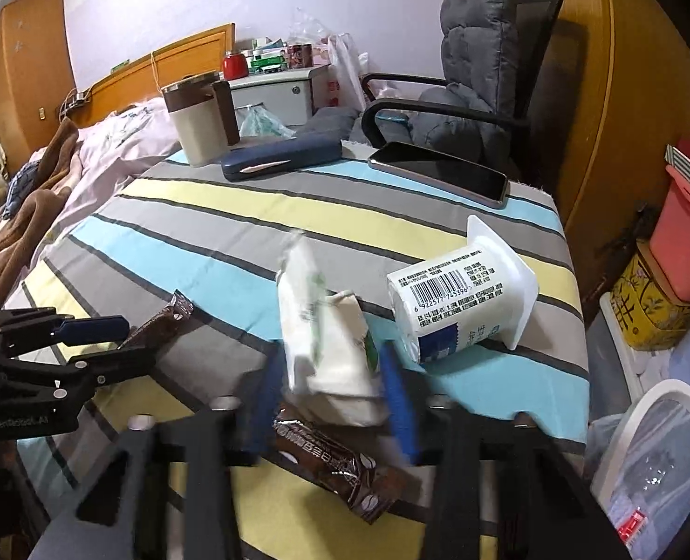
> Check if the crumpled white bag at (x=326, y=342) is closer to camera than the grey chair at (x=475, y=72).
Yes
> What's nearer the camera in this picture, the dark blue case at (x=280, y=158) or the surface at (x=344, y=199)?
surface at (x=344, y=199)
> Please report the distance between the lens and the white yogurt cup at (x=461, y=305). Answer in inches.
4.6
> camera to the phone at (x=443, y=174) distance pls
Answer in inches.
11.3
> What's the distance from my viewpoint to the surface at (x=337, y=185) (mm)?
283
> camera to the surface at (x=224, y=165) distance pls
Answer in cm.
29.5
